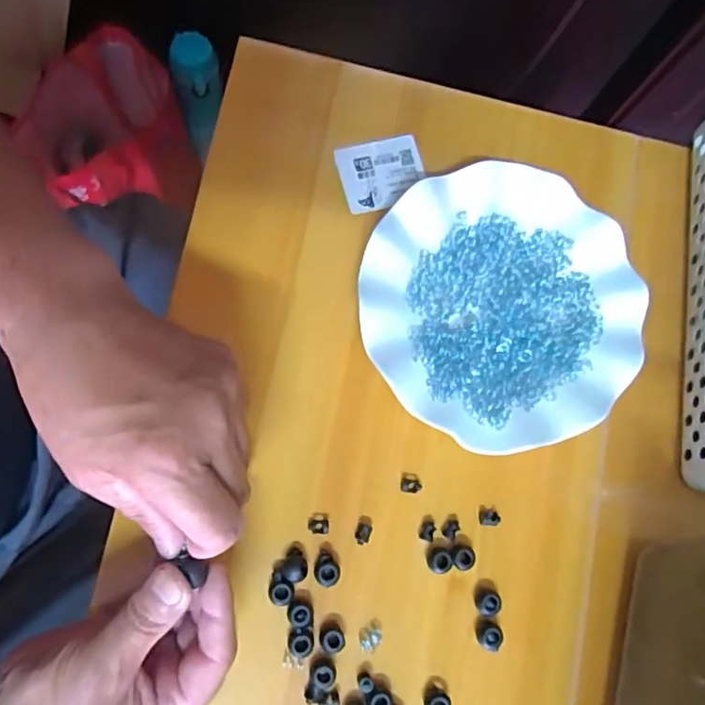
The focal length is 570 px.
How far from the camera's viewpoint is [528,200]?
0.401 meters

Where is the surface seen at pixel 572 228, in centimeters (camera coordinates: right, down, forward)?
(14.7, -8.2, 40.2)

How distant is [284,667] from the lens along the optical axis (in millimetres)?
314

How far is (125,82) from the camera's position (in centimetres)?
75.1

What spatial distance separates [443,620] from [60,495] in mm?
271

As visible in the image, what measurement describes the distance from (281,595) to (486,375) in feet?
0.609

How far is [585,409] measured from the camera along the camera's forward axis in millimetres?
366

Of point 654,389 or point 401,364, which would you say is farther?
point 654,389

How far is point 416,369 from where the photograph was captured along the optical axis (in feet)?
1.189

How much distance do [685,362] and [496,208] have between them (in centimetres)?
16.2

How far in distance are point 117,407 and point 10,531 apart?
22.7cm

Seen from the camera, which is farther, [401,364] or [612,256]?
[612,256]

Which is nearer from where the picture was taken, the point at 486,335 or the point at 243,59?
the point at 486,335

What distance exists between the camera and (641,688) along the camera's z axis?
0.306 m

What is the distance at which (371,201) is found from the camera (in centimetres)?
40.6

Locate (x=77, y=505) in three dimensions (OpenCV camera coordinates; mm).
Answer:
(-195, 109, 383)

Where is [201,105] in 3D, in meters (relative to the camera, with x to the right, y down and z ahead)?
(-0.199, -0.320, 0.759)

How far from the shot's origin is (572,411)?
0.366 meters

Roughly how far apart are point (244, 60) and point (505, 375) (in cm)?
28.1

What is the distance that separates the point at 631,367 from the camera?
37.2cm

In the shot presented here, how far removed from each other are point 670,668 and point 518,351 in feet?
0.636

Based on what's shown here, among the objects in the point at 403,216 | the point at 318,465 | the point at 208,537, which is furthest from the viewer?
the point at 403,216

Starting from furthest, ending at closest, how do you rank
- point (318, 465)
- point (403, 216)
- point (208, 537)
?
point (403, 216) > point (318, 465) > point (208, 537)
